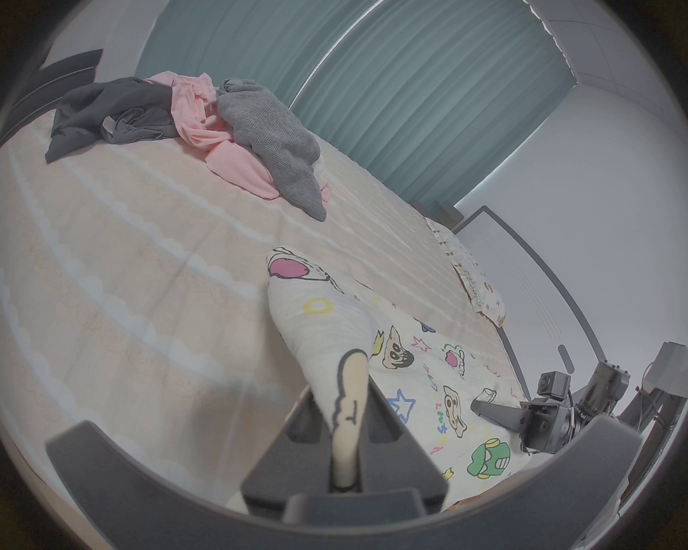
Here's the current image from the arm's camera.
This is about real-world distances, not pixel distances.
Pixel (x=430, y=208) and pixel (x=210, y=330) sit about 195.3 cm from each other.
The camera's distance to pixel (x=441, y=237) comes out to 103.7 cm.
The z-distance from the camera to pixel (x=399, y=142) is 122.4 cm.
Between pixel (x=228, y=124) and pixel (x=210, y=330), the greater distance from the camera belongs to pixel (x=228, y=124).
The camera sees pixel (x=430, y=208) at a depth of 166.5 cm.
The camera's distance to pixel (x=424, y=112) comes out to 104.0 cm.
